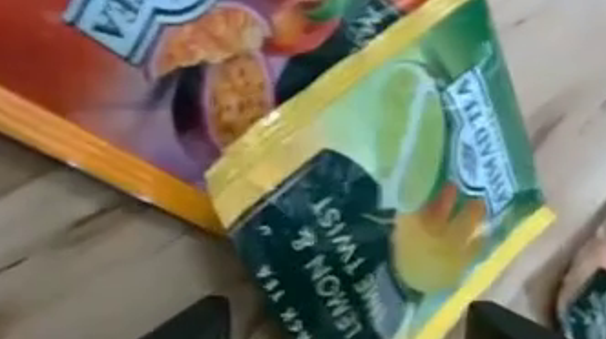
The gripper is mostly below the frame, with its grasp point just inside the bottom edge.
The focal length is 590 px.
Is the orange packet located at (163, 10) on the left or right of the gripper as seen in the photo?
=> left
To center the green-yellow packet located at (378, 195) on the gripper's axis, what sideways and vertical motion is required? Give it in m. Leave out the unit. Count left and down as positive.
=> -0.004, -0.023
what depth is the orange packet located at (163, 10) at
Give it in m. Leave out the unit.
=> 0.084
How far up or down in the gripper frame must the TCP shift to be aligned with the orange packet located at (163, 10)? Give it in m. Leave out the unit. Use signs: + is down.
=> -0.056
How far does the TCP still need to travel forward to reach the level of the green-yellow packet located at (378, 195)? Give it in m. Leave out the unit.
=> 0.010
